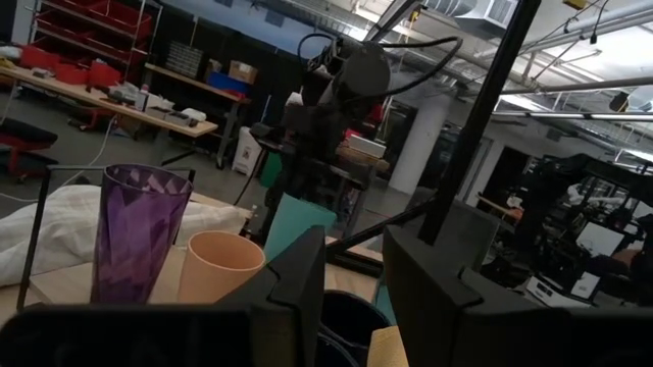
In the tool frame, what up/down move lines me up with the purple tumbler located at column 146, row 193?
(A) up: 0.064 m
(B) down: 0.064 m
(B) down: 0.064 m
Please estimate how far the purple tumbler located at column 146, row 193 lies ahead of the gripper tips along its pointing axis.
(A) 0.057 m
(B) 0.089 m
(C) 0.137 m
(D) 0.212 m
(D) 0.212 m
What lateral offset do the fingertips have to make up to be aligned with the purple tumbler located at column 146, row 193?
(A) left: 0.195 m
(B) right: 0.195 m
(A) left: 0.195 m
